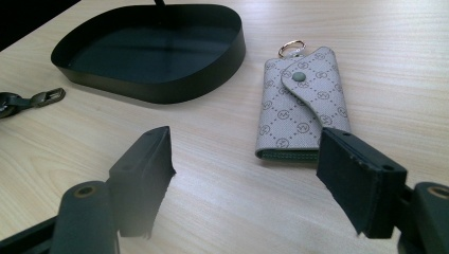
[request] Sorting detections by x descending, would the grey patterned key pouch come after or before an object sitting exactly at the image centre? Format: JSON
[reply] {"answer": "before"}
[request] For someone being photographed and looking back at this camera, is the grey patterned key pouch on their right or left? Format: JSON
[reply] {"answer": "left"}
